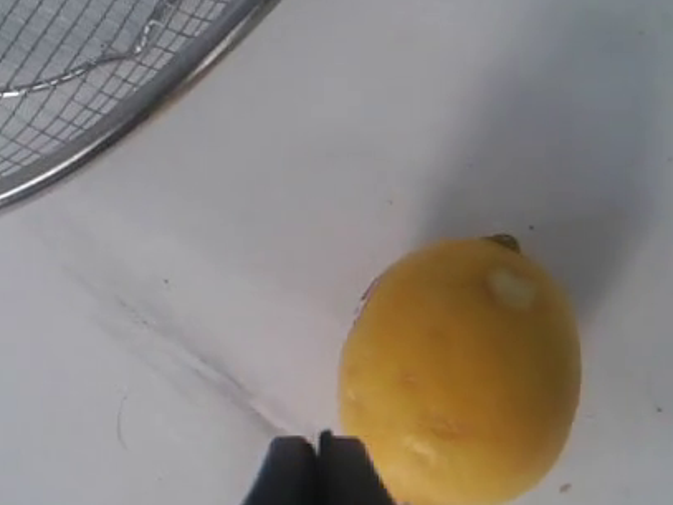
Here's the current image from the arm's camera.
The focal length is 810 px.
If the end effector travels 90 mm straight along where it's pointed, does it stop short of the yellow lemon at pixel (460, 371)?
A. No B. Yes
A

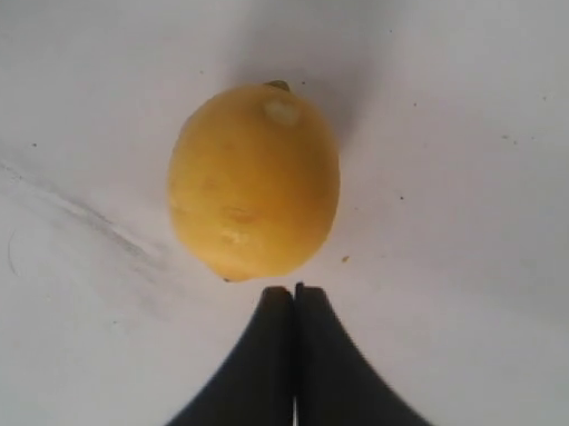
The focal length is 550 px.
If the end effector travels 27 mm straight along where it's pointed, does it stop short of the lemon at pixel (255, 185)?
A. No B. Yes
B

